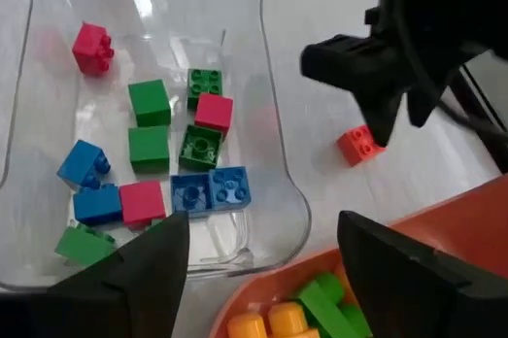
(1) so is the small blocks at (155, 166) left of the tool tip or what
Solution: Yes.
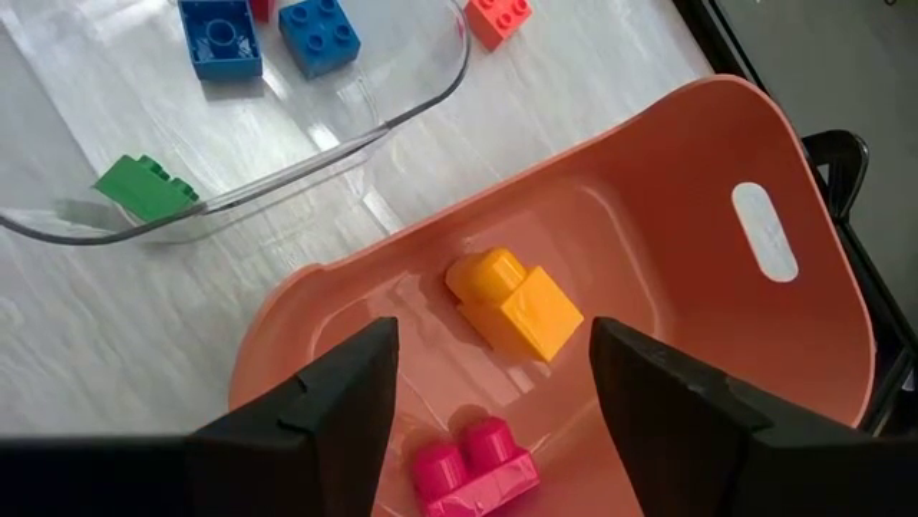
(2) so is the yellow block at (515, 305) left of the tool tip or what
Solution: No.
